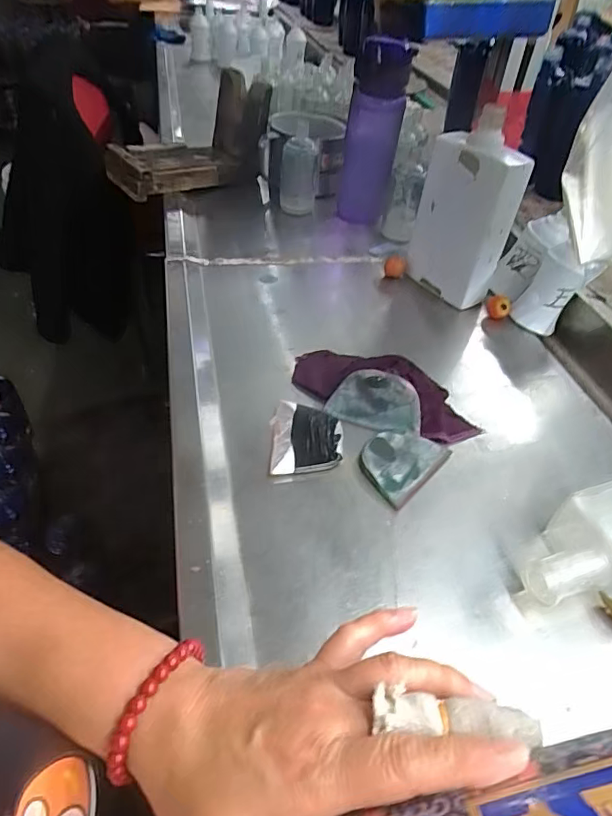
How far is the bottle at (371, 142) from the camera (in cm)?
74.5
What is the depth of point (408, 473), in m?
0.440
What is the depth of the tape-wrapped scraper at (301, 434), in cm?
45.2
